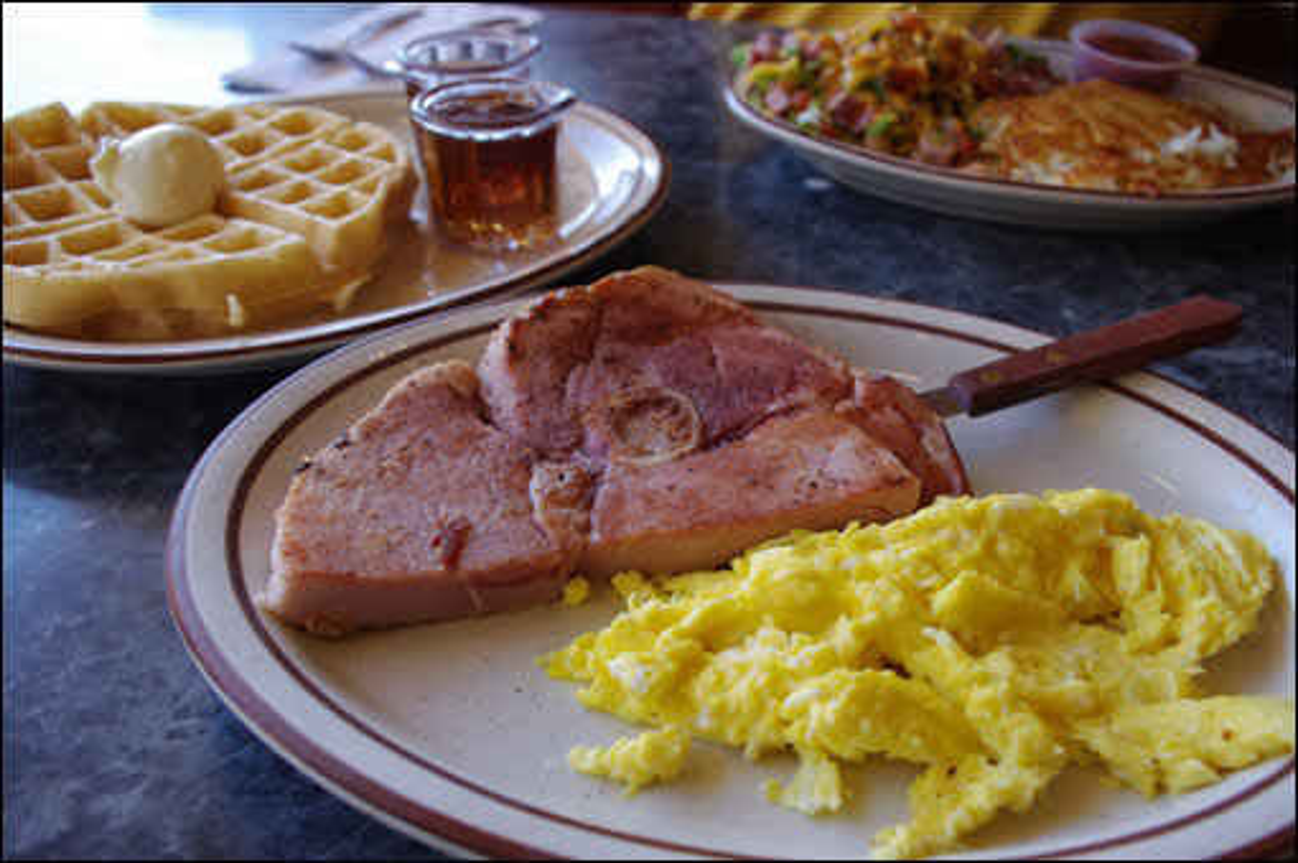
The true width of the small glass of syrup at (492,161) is 2.4 inches.
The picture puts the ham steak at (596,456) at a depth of 15.4 inches.
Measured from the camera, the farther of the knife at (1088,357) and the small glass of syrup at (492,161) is the small glass of syrup.
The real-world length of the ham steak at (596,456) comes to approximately 6.7 inches.
